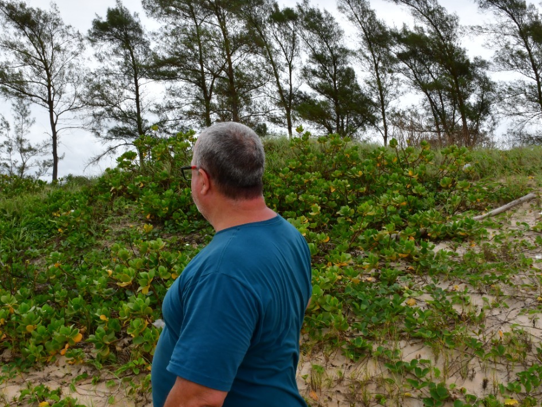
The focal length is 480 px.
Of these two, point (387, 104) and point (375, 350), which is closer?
point (375, 350)

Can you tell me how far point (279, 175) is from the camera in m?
7.27

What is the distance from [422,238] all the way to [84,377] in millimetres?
3740

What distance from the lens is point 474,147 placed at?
376 inches

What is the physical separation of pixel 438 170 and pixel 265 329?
6420mm

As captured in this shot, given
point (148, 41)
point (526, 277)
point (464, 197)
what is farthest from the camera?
point (148, 41)

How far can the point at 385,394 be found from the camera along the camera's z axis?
316 cm

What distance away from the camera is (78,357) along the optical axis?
3.51 metres

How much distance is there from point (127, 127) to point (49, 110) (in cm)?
353

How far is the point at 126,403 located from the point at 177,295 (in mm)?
1955

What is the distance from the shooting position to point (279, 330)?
5.58 ft

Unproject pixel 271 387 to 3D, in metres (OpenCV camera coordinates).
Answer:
(0.00, 0.66, 1.73)

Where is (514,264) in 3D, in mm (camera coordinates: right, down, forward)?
(2261, 567, 4521)

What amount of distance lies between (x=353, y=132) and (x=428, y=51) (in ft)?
19.7

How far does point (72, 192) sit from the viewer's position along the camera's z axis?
27.7ft

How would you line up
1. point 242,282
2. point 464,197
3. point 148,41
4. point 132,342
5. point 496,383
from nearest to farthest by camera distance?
point 242,282, point 496,383, point 132,342, point 464,197, point 148,41

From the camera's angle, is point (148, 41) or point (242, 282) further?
point (148, 41)

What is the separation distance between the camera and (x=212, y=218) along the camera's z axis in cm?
180

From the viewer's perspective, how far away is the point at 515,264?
4521mm

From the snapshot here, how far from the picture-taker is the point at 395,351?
3356mm

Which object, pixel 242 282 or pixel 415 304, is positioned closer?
pixel 242 282

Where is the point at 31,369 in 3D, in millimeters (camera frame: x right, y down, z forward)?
(-1783, 1238, 3546)

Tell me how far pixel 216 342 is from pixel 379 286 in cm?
315
